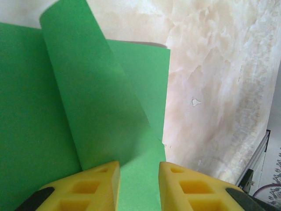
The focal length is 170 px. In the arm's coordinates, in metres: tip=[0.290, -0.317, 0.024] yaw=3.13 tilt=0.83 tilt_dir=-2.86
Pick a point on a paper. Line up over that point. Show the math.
Paper: pixel (26, 110)
Spot straight below the gripper: (131, 166)
Offset right in the image ≈ -0.046 m
Offset up in the image ≈ 0.040 m
Image right, in the arm's axes = (cos(yaw), sin(yaw)) = (cos(3.13), sin(3.13)) = (-1.000, 0.012)
Image up, in the arm's axes = (-sin(yaw), cos(yaw)) = (-0.012, -1.000)
Move = offset right × image right + offset up × image up = -0.046 × (-1.000, 0.012) + 0.040 × (-0.012, -1.000) = (0.046, -0.041) m
Target = tip + move = (0.290, -0.317) + (0.046, -0.041) = (0.336, -0.358) m
Distance to move = √(0.046² + (-0.041)²) = 0.062 m
Already lined up (within 0.02 m)? 0.062 ≥ 0.02, so no
